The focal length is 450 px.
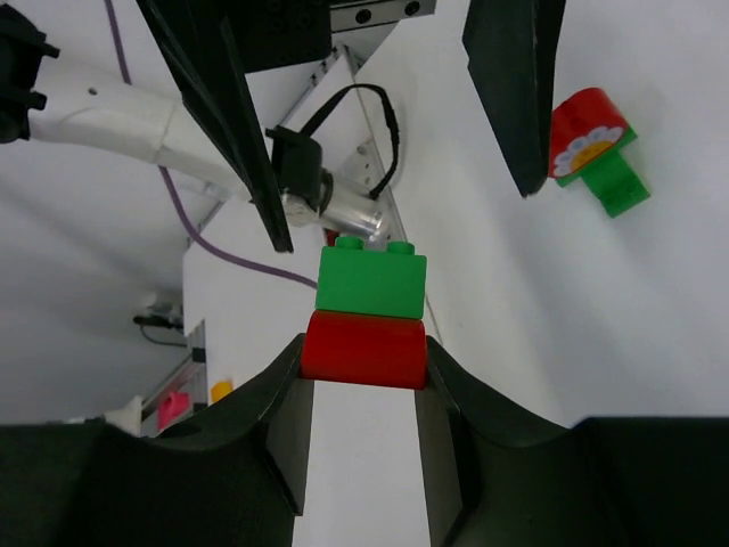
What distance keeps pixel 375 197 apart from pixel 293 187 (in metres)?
0.130

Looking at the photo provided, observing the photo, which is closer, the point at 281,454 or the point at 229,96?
the point at 281,454

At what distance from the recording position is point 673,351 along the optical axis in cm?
30.5

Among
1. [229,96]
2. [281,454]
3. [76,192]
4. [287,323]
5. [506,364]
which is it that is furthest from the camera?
[76,192]

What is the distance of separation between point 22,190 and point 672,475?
1.108m

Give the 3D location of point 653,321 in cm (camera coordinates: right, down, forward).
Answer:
(20.1, 3.1, 31.8)

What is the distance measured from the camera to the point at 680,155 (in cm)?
32.7

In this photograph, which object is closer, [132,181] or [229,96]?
[229,96]

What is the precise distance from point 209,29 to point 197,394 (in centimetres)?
82.4

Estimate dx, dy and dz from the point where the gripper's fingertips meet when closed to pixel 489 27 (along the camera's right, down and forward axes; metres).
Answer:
(0.043, -0.109, 0.006)

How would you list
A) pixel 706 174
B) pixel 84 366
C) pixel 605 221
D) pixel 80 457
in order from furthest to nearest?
pixel 84 366
pixel 605 221
pixel 706 174
pixel 80 457

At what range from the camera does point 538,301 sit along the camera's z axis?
38.6cm

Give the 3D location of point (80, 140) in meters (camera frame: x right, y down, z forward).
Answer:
(-0.248, -0.117, 0.376)

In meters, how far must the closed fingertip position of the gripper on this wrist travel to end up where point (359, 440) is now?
0.387

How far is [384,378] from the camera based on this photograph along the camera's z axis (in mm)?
111

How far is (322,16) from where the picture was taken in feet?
0.542

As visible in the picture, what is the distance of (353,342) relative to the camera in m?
0.114

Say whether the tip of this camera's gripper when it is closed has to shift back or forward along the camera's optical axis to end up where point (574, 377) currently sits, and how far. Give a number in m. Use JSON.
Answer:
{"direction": "forward", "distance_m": 0.202}

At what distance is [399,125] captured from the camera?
577 mm

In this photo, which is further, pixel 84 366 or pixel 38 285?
pixel 84 366

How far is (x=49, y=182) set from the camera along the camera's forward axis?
86.0 cm

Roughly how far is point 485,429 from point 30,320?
1.508 meters

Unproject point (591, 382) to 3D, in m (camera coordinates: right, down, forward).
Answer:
(0.167, 0.079, 0.340)

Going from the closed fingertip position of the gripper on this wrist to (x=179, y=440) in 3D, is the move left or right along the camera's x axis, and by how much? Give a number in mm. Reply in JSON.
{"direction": "left", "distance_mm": 26}

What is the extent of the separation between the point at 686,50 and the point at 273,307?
1.891ft

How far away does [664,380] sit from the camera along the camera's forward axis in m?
0.306

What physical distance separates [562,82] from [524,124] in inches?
12.62
